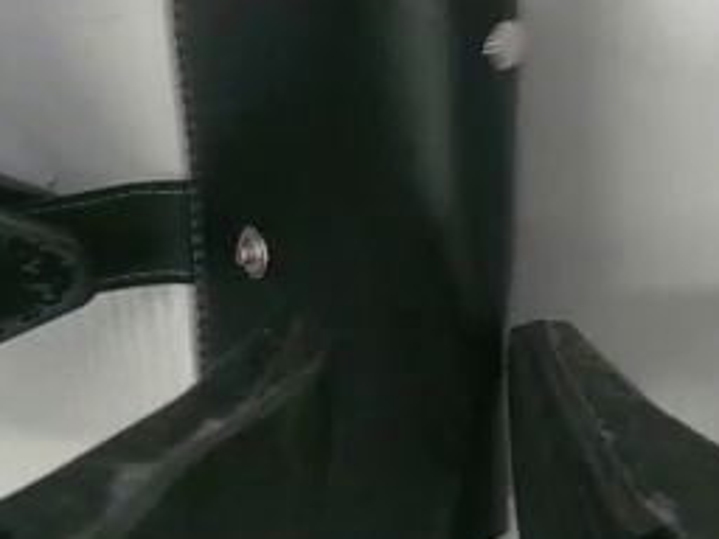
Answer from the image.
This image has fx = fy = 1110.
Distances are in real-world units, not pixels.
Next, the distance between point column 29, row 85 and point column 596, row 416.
Around 16.2 centimetres
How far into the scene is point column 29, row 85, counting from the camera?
Around 23.0 centimetres
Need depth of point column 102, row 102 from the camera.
Around 22.2 centimetres
